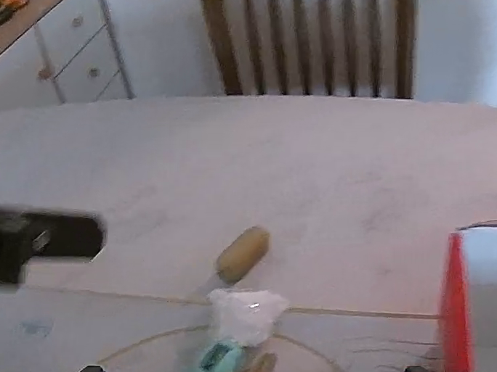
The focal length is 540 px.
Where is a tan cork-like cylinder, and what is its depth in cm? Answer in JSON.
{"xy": [242, 251], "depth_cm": 42.6}
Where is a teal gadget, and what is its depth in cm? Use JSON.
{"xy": [213, 363], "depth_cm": 36.1}
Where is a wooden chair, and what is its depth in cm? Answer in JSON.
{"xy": [306, 23], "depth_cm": 112.2}
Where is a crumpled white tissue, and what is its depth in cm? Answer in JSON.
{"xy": [246, 312], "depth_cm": 37.6}
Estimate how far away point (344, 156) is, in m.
0.522
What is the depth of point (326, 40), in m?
1.134
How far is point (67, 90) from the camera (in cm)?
112.1
